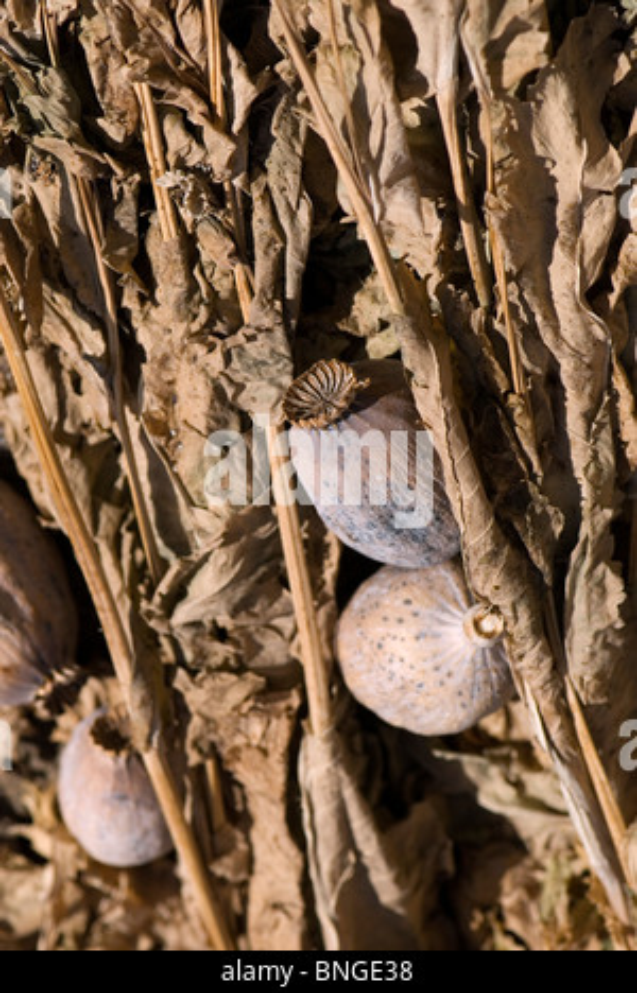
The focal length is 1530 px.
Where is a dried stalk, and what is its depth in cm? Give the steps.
Position in the image: (115, 380)
Opposite edges: (85, 181), (153, 584)
Apparent size = sqrt((153 - 85)**2 + (584 - 181)**2) = 409 px
Real size ~ 9.2 cm
Depth = focal length * real size / apparent size = 1530 * 9.2 / 409 = 34.4 cm
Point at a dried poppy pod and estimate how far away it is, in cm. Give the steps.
Position in the image: (370, 463)
Opposite edges: (317, 363), (425, 565)
Apparent size = sqrt((425 - 317)**2 + (565 - 363)**2) = 229 px
Real size ~ 5.0 cm
Depth = focal length * real size / apparent size = 1530 * 5.0 / 229 = 33.4 cm
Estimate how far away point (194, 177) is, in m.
0.332
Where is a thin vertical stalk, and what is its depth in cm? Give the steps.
Position in the image: (300, 586)
Opposite edges: (272, 425), (323, 733)
Apparent size = sqrt((323 - 272)**2 + (733 - 425)**2) = 312 px
Real size ~ 7.5 cm
Depth = focal length * real size / apparent size = 1530 * 7.5 / 312 = 36.8 cm
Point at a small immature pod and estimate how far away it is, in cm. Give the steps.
Position in the image: (109, 796)
Opposite edges: (81, 722), (134, 866)
Apparent size = sqrt((134 - 81)**2 + (866 - 722)**2) = 153 px
Real size ~ 3.9 cm
Depth = focal length * real size / apparent size = 1530 * 3.9 / 153 = 39.0 cm
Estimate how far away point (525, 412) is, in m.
0.334
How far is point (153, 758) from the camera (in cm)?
38.1
